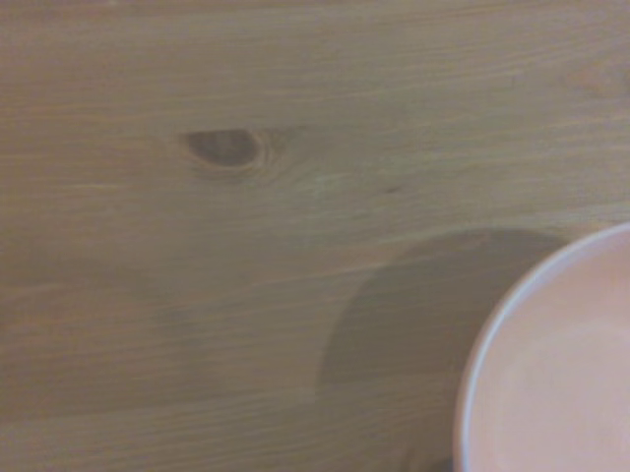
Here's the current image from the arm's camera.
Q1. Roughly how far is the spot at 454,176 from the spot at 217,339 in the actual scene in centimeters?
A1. 10.5

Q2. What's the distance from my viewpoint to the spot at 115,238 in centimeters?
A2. 21.6

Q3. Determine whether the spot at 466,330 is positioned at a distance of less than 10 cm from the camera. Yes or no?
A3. no

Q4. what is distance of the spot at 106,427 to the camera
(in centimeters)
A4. 20.5

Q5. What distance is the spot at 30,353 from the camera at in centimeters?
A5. 20.8

